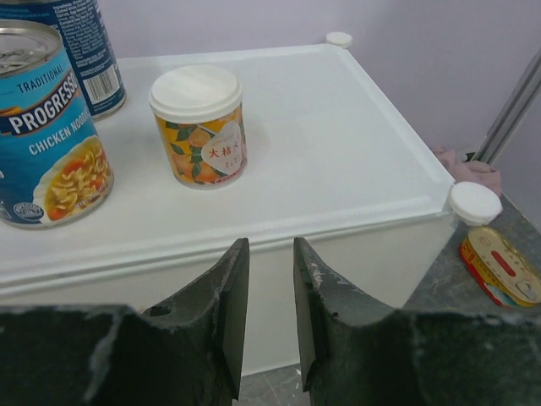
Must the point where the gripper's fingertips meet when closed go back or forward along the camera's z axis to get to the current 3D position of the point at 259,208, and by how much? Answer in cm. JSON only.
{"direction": "forward", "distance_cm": 10.1}

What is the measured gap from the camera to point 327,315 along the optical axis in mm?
68

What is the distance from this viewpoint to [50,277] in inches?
8.10

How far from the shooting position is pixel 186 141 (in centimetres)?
23.2

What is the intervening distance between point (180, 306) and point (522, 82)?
2.617 feet

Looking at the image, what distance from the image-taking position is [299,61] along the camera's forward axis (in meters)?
0.412

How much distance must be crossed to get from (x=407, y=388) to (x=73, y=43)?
0.341 meters

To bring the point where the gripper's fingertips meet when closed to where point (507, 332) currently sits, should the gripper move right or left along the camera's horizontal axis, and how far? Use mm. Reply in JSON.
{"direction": "right", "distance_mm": 25}

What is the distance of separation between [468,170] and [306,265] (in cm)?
70.2

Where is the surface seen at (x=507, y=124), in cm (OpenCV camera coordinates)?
(49.3, -16.5, 69.3)

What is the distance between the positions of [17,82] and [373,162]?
24.8cm

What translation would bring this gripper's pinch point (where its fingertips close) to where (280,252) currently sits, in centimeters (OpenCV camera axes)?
(0.6, 1.7, 8.8)

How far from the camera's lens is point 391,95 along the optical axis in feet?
1.924

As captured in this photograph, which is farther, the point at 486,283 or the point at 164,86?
the point at 486,283

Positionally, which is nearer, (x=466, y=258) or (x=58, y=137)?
(x=58, y=137)

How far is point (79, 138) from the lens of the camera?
0.216 metres

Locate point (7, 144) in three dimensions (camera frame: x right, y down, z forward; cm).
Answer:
(-15.1, -3.3, 18.4)

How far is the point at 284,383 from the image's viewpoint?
444 millimetres

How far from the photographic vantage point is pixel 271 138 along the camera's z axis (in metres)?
0.310

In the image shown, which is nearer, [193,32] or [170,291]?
[170,291]

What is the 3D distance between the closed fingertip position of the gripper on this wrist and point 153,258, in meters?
0.102

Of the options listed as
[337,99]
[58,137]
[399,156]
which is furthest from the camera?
[337,99]

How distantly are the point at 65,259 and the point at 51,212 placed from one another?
3.6cm

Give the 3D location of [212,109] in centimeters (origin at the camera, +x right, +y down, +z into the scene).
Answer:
(-4.2, -6.2, 21.8)

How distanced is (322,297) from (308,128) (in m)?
0.258

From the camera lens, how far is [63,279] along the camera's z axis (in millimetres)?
208

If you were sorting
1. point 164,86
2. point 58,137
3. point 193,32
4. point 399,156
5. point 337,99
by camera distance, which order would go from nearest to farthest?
point 58,137, point 164,86, point 399,156, point 337,99, point 193,32
